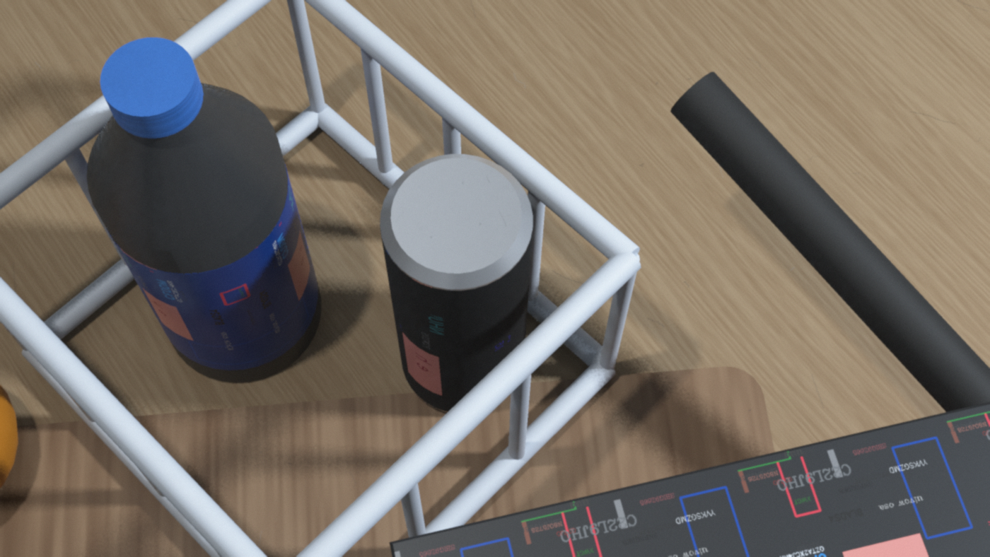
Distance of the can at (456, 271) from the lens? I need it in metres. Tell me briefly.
In this image, the depth of the can at (456, 271) is roughly 0.447 metres.

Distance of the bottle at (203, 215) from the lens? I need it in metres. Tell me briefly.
In this image, the depth of the bottle at (203, 215) is roughly 0.451 metres.

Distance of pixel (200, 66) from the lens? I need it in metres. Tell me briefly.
In this image, the depth of pixel (200, 66) is roughly 0.643 metres.

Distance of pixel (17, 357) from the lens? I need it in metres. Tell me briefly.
In this image, the depth of pixel (17, 357) is roughly 0.578 metres.

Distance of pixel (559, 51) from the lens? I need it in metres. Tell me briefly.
In this image, the depth of pixel (559, 51) is roughly 0.648 metres.

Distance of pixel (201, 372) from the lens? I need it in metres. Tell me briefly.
In this image, the depth of pixel (201, 372) is roughly 0.572 metres.

